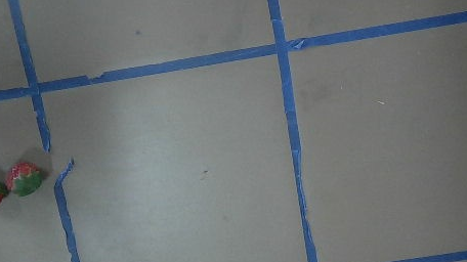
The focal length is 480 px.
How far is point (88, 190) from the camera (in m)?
0.478
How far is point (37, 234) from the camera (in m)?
0.488
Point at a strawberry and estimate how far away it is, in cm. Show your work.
Pixel: (23, 179)
Edges: (15, 193), (33, 164)
Apparent size = sqrt((33 - 15)**2 + (193 - 164)**2) = 34 px
Real size ~ 3.0 cm
Distance = focal length * real size / apparent size = 480 * 3.0 / 34 = 42.4 cm
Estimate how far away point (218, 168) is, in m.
0.472
